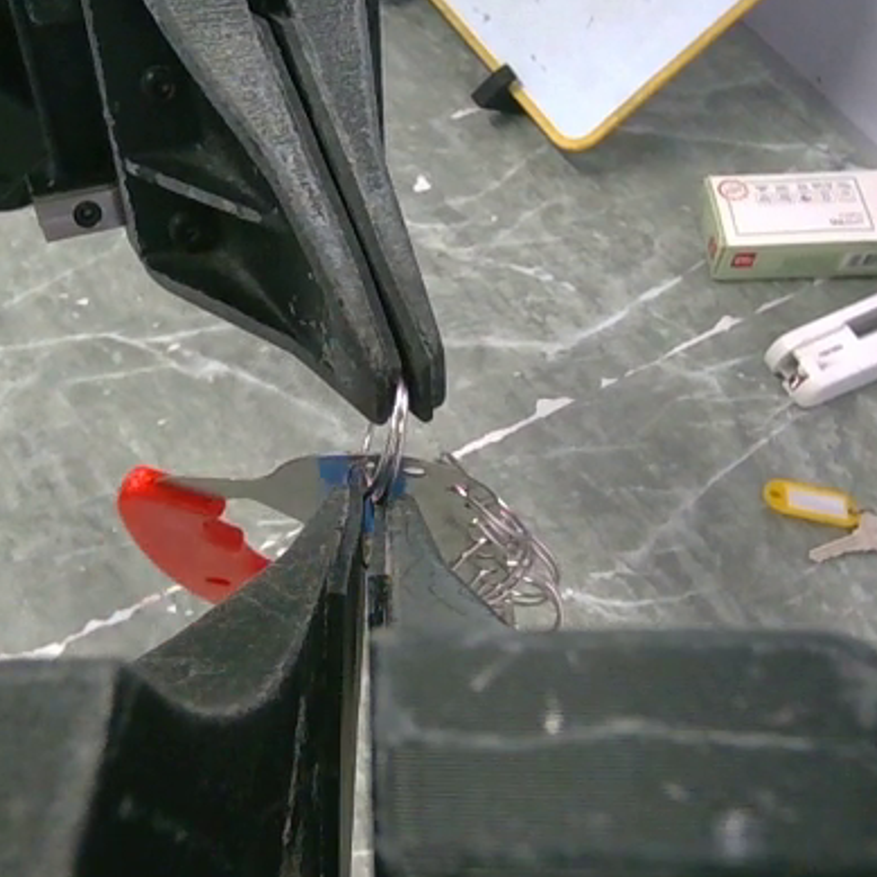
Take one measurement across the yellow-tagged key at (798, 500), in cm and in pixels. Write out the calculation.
Physical size ~ 4.6 cm
Edge pixels: (766, 494), (858, 512)
Size in the image = sqrt((858 - 766)**2 + (512 - 494)**2) = 94 px
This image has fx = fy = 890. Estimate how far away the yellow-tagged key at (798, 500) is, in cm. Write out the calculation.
Depth = focal length * physical size / size in the image = 890 * 4.6 / 94 = 43.6 cm
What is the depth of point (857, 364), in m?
0.468
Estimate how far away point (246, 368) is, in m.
0.502
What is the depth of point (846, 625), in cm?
42.6
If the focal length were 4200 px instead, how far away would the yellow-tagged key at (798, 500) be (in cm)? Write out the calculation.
Depth = focal length * physical size / size in the image = 4200 * 4.6 / 94 = 205.5 cm
